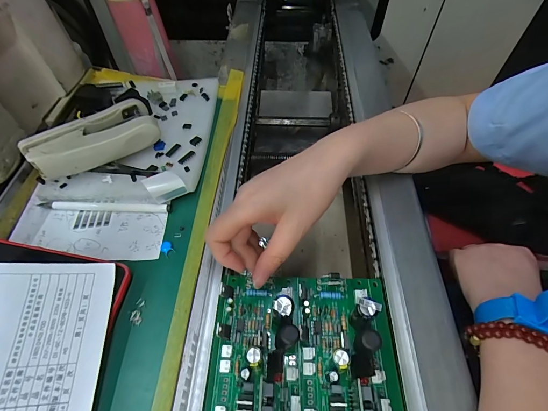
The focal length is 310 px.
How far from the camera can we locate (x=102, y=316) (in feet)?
0.736

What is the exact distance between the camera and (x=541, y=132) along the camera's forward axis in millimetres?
246

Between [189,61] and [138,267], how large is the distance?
529mm

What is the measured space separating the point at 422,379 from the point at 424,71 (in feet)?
2.214

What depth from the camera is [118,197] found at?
299mm

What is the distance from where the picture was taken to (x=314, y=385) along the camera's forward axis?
0.218 metres

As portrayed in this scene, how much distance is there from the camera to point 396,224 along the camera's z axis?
0.945ft

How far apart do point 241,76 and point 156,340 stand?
1.111 ft

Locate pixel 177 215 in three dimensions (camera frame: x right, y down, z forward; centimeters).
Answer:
(-9.0, 0.9, 28.9)

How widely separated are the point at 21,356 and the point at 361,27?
2.194 ft

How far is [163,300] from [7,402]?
105mm

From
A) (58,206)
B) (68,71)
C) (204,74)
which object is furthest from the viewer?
(204,74)

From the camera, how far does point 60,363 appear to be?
206 millimetres

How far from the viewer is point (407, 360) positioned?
223 mm

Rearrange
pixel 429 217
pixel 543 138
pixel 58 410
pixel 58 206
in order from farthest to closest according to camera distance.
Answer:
pixel 429 217
pixel 58 206
pixel 543 138
pixel 58 410

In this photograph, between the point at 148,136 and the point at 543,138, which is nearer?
the point at 543,138

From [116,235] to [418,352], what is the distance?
0.264 metres

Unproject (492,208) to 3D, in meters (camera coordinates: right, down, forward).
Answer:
(0.411, 0.005, 0.580)

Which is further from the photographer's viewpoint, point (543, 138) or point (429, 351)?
point (543, 138)

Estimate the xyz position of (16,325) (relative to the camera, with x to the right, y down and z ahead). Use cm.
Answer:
(-17.6, 8.2, 21.1)

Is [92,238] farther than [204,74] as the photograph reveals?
No

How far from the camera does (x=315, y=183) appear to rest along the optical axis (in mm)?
233

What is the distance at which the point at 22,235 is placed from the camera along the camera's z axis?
0.282m
